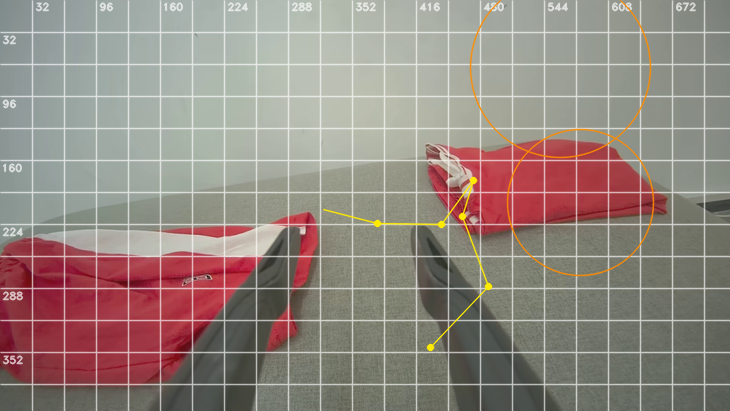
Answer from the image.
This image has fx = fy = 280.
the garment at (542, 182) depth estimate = 25 centimeters.
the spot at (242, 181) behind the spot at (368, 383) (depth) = 46 centimeters.
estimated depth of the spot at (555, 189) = 24 centimeters.
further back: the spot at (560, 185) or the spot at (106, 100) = The spot at (106, 100).
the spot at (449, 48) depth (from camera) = 48 centimeters.
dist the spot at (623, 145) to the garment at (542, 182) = 47 centimeters.
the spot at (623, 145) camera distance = 54 centimeters.
